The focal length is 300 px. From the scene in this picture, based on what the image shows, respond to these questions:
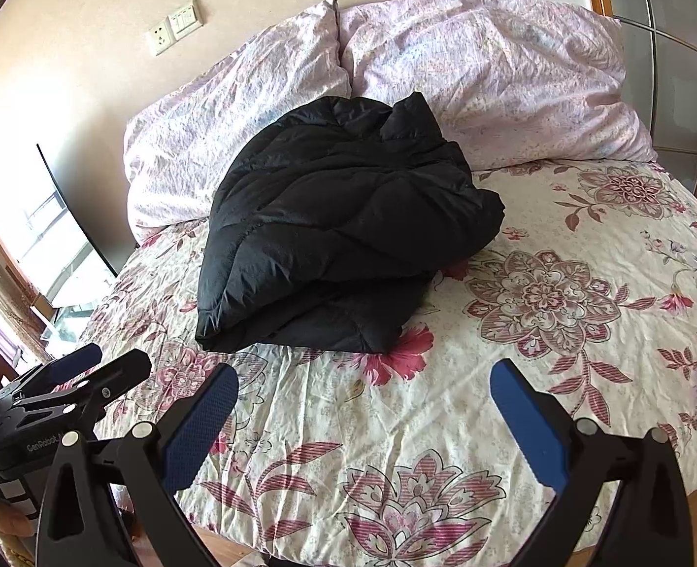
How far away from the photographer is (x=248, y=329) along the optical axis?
0.268m

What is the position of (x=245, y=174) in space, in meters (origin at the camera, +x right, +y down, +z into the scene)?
(-0.127, -0.132, 0.340)

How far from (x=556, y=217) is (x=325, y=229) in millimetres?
295

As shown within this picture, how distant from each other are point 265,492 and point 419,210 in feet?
0.879

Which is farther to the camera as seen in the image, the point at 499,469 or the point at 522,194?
the point at 522,194

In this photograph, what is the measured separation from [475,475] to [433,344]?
0.119 m

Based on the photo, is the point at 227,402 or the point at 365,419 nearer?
the point at 227,402

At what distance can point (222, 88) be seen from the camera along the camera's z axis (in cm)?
48.4

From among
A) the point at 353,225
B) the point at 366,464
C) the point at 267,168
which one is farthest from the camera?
the point at 267,168

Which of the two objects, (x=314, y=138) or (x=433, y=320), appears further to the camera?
(x=314, y=138)

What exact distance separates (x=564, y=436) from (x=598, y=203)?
0.414 meters

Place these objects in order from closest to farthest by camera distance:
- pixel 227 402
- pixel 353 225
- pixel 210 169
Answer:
pixel 227 402 → pixel 353 225 → pixel 210 169

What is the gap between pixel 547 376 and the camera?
0.649ft

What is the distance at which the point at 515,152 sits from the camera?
16.05 inches

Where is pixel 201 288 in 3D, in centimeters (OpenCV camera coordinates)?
(-14.9, 0.5, 28.4)

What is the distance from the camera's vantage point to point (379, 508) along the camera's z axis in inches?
6.72

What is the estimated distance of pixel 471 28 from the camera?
1.109 ft

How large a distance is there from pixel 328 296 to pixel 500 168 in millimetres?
374

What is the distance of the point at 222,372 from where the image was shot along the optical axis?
10.5cm

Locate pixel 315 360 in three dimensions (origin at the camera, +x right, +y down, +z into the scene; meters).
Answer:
(-0.031, 0.072, 0.280)

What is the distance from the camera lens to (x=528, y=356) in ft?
0.709

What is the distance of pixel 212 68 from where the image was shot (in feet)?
1.688

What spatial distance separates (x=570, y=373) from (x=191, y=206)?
2.295 ft
